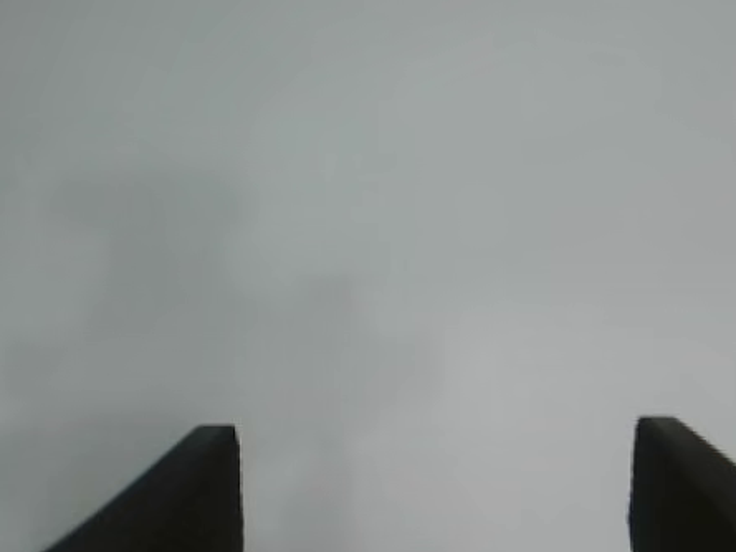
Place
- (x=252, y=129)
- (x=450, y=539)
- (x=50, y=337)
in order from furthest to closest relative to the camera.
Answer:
(x=252, y=129) > (x=50, y=337) > (x=450, y=539)

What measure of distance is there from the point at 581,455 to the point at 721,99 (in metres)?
0.22

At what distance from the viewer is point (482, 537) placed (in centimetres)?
34.0

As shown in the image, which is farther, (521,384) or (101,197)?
(101,197)

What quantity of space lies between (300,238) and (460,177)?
9.0 cm

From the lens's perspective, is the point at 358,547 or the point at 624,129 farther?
the point at 624,129

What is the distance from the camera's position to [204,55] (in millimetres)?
485

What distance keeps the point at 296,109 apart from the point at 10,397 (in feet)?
0.67

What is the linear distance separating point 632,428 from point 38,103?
14.08 inches

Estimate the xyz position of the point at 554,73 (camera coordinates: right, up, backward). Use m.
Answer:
(0.107, 0.116, -0.465)

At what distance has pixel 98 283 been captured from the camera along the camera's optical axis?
1.349ft

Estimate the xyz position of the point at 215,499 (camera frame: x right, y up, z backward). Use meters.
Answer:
(-0.019, -0.028, -0.107)

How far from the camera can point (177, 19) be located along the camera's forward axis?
1.646 ft

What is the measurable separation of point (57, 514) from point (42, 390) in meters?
0.06

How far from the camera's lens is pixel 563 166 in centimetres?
43.2

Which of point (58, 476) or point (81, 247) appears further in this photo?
point (81, 247)

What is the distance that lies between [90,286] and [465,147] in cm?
20.3

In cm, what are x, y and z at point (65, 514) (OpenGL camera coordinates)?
(-12.5, -9.9, -35.6)

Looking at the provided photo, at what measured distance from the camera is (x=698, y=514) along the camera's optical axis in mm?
93

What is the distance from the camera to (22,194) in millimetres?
440

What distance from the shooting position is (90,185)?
1.448ft

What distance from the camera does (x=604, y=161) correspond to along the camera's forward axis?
432 millimetres

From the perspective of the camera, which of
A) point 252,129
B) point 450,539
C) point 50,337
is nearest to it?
point 450,539
